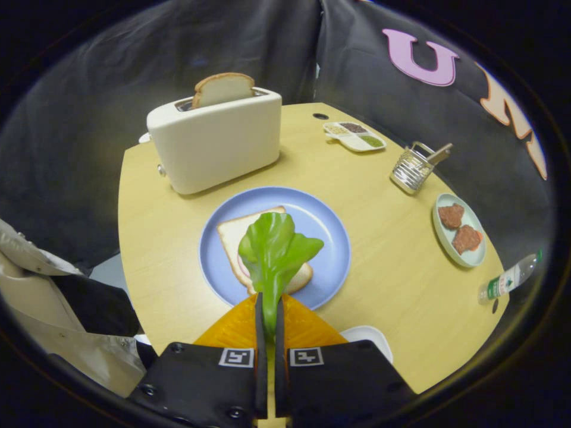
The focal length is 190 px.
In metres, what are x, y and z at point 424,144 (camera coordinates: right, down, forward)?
(0.480, -0.277, 0.498)

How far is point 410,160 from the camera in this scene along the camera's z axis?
0.34m

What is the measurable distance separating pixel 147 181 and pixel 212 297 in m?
0.31

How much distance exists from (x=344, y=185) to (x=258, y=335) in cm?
35.1

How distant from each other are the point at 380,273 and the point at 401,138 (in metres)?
0.59

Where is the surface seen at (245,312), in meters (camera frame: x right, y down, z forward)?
(-0.026, 0.075, 0.112)

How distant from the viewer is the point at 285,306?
123 millimetres

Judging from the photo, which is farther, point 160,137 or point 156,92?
point 156,92

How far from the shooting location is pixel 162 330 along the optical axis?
6.92 inches

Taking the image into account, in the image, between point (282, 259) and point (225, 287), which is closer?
point (282, 259)

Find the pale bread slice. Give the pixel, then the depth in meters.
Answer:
[235,235], 0.255 meters

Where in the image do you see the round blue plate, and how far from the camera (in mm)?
(329, 238), 280 mm

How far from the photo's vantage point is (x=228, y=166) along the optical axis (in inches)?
12.49

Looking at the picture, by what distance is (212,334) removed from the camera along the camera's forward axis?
0.08 meters

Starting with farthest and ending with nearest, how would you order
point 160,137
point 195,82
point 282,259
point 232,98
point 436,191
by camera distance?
point 195,82
point 436,191
point 232,98
point 160,137
point 282,259

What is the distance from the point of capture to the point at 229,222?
265 mm

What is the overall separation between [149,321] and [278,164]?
40.1 centimetres

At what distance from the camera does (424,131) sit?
466 mm

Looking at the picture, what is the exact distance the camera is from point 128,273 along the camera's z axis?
0.715 feet

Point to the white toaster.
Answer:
(214,145)

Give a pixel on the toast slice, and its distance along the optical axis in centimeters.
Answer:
[223, 90], 21.6 centimeters

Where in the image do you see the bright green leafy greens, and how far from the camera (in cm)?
[275, 250], 14.9 cm
